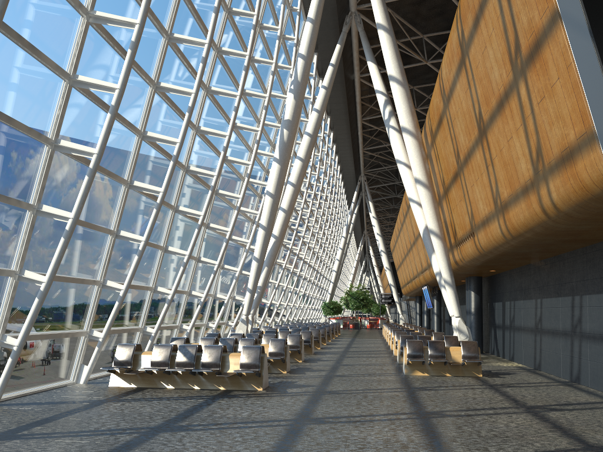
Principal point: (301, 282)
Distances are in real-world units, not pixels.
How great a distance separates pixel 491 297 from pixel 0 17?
59.3ft

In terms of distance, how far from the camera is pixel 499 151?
10018mm

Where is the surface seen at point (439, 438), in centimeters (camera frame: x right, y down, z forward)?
(173, 196, 651)

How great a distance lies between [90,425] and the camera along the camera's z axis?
7.10 meters

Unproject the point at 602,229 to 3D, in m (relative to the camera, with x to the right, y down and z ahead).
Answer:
(5.23, -0.91, 9.04)

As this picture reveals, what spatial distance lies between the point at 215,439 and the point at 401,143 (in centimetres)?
1652

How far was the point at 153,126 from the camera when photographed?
11.8 m

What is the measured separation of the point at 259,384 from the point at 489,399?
437 cm

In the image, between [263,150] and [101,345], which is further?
[263,150]

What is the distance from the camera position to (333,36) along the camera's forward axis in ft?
77.0

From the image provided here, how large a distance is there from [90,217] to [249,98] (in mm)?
9383

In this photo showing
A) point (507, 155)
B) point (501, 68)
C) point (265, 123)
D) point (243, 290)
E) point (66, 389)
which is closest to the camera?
point (501, 68)

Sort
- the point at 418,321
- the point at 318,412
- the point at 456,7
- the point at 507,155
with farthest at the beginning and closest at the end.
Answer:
1. the point at 418,321
2. the point at 456,7
3. the point at 507,155
4. the point at 318,412

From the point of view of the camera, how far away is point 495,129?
9.93 metres

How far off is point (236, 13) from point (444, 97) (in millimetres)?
6032

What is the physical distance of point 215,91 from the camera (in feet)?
45.9

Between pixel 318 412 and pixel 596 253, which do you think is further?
pixel 596 253

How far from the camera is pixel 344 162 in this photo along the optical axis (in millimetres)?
43285

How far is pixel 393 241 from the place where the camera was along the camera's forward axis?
137 feet

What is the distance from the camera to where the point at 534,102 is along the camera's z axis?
7844mm

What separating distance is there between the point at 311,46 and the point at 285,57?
4485 mm

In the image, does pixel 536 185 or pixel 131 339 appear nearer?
pixel 536 185

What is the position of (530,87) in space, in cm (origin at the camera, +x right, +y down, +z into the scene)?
(346, -294, 783)
